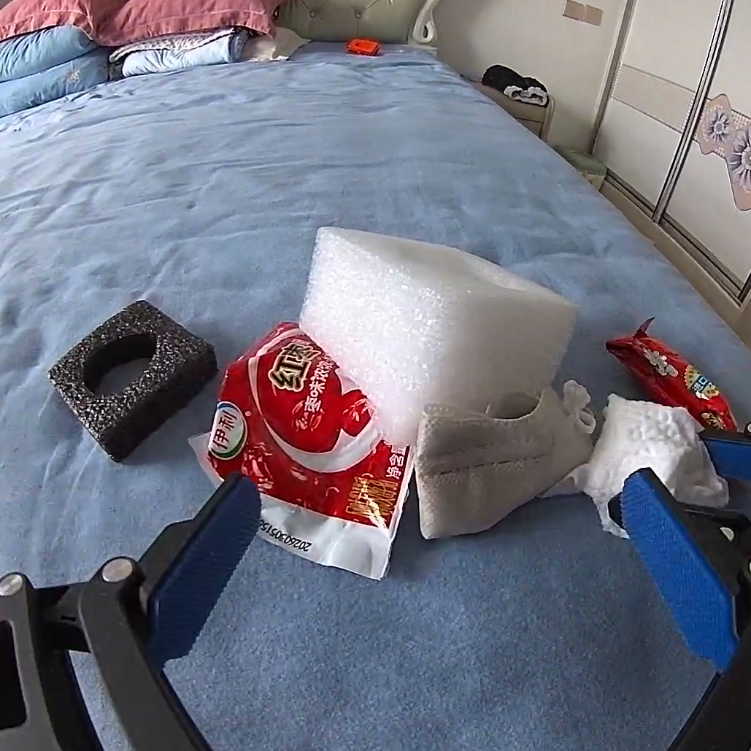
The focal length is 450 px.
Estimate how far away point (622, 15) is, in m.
1.56
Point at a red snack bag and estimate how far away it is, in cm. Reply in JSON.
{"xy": [294, 427], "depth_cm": 15.7}
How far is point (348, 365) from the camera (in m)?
0.16
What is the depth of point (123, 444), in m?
0.14
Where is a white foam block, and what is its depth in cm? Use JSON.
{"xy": [424, 325], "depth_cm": 13.7}
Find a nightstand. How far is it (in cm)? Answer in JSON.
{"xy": [533, 117], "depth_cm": 154.1}
